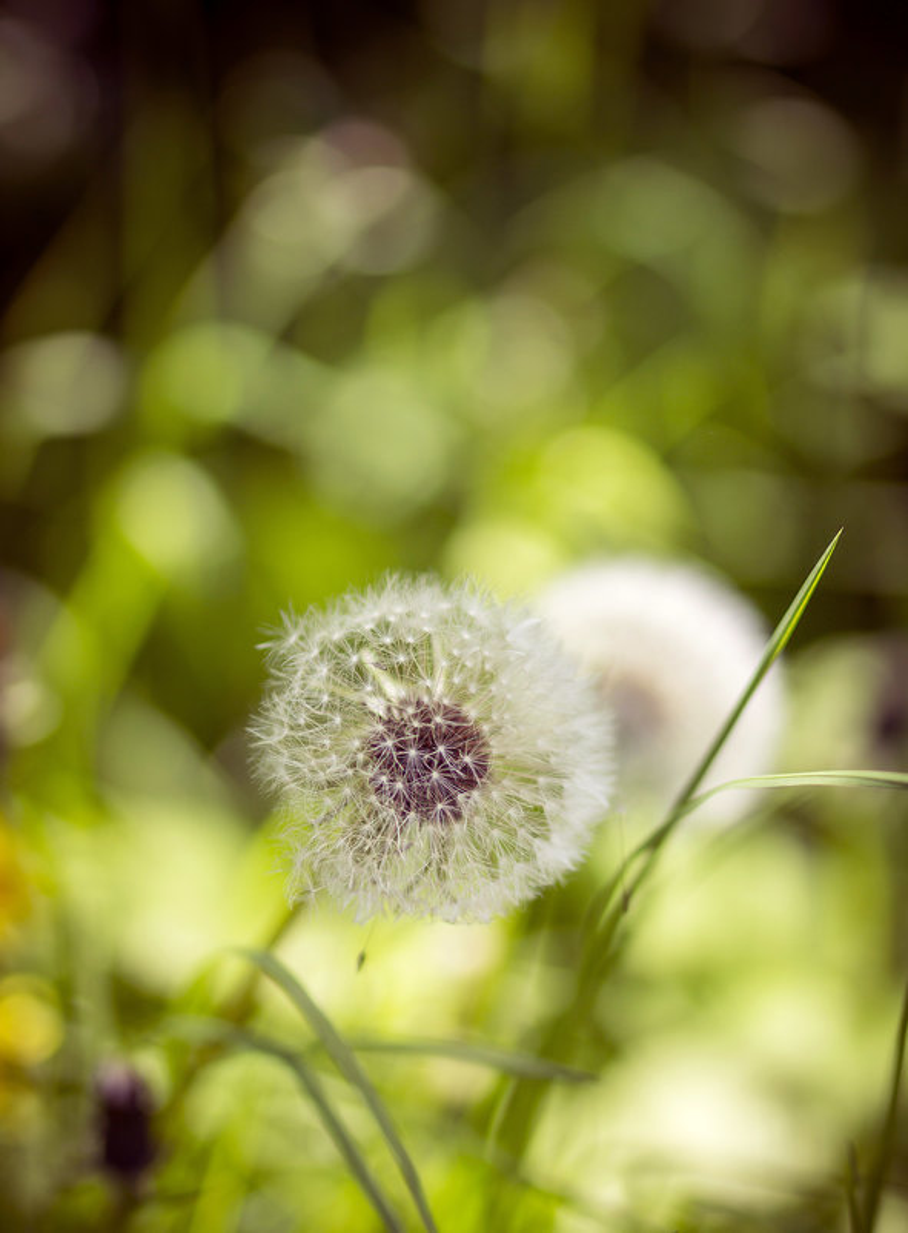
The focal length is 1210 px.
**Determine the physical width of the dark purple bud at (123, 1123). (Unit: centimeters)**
0.8 centimeters

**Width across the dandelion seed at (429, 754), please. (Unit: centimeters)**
4.4 centimeters

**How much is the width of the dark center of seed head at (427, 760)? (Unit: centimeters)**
1.5 centimeters

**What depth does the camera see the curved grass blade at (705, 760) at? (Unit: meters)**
0.145 meters

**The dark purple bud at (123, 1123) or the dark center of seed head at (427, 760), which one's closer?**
The dark center of seed head

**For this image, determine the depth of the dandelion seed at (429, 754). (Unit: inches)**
5.8 inches

